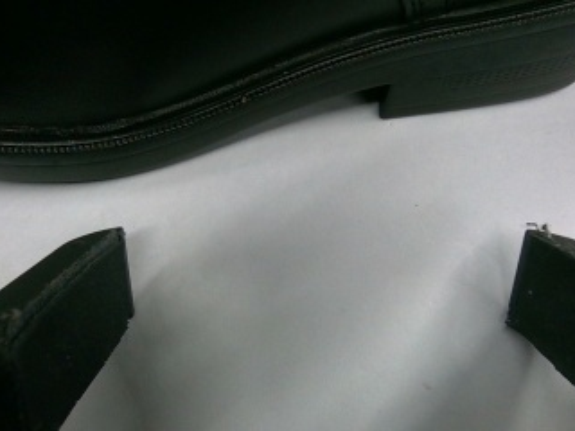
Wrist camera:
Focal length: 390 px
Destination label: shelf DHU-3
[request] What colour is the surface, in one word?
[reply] White
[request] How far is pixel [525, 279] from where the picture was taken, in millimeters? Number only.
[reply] 86
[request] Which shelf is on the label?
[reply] Shelf DHU-3
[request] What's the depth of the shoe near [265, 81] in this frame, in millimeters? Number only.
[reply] 104
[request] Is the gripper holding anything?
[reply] No, the gripper's jaws are open and empty.
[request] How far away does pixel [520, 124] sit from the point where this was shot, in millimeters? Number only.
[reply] 129
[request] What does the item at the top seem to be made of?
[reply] Black leather or similar
